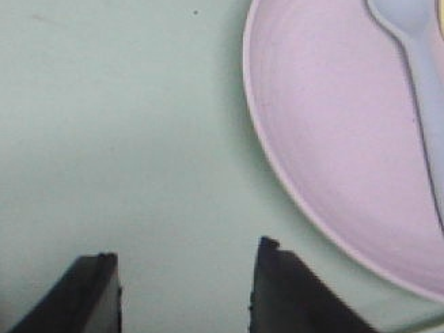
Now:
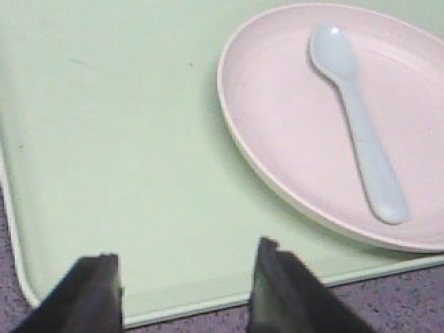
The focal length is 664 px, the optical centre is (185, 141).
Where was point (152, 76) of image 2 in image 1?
[142, 35]
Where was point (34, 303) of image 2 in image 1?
out of view
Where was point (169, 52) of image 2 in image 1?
out of view
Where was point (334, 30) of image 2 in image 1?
out of view
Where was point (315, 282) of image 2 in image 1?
on the gripper
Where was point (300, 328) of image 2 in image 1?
on the gripper
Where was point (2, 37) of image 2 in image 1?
out of view
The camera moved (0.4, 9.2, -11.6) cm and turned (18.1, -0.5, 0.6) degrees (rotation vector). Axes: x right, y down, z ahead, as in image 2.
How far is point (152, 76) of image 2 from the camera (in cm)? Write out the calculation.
In image 1: (142, 35)
Lens distortion: small
With the camera's turn undone = (142, 35) rotated by (-18.1, 0.5, -0.6) degrees = (148, 247)
Shift in y = 247 - 76 = 171 px
Pixels from centre = 247 - 141 = 106 px
Depth = (focal length * move down - pixels from centre * move ahead) / shift = (664 * 9.2 - 106 * (-11.6)) / 171 = (6108.8 - (-1229.6)) / 171 = 7338.4 / 171 = 42.9 cm
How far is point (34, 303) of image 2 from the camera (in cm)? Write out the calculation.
In image 1: out of view, so can't triangulate
Depth by eye: about 29.7 cm
